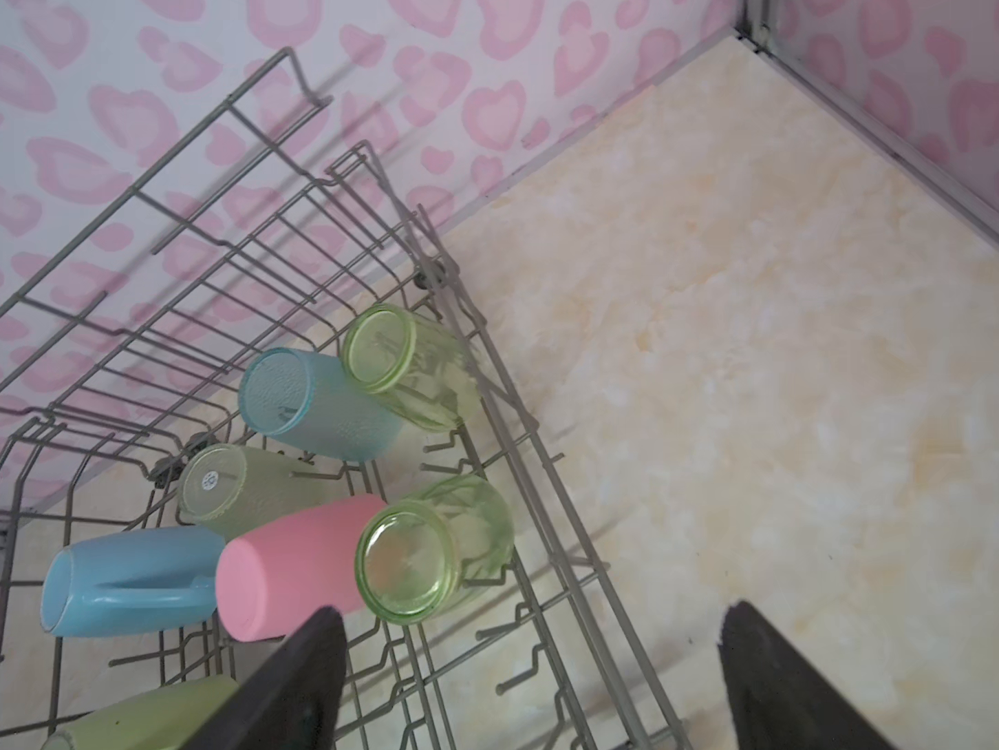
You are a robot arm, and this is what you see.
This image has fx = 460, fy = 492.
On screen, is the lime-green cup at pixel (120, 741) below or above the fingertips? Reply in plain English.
The lime-green cup at pixel (120, 741) appears below the fingertips in the picture.
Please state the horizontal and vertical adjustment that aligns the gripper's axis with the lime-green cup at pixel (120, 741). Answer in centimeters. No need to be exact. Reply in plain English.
To line the gripper up with the lime-green cup at pixel (120, 741) in its own frame, it should move 27 centimeters to the left and 26 centimeters down.
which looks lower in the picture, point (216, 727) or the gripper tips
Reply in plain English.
Point (216, 727) is lower in the picture.
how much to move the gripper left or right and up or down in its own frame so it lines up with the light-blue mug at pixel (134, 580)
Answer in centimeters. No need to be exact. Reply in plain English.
In the end effector's frame, pointing the fingers straight at the light-blue mug at pixel (134, 580) calls for a shift of 31 centimeters to the left and 22 centimeters down.
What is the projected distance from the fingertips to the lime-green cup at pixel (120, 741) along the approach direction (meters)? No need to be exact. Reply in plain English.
To be level with the lime-green cup at pixel (120, 741), the gripper must still advance 0.11 meters.
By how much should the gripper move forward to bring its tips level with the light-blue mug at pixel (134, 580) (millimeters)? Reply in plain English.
The fingertips would draw even with the light-blue mug at pixel (134, 580) after a forward move of 199 millimeters.
